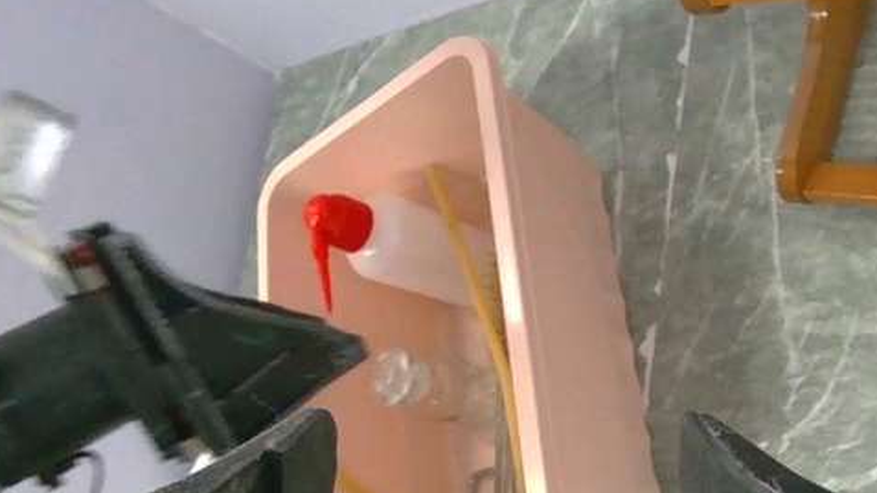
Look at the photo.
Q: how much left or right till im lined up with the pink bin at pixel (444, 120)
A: left 2.1 inches
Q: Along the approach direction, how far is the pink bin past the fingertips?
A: 13.4 inches
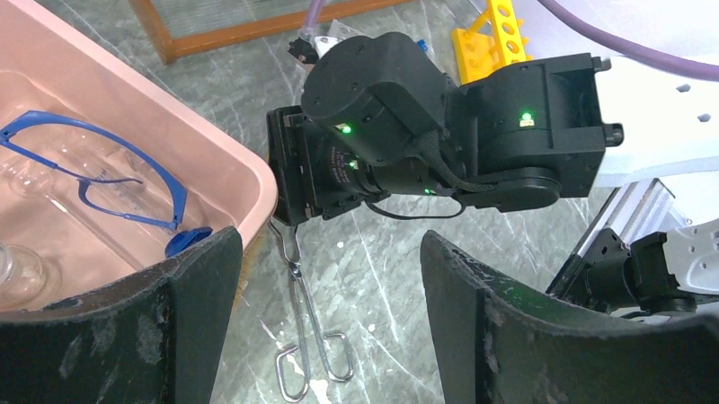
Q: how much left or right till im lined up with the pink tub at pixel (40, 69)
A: left 9.7 inches
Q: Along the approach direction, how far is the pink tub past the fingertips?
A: 7.6 inches
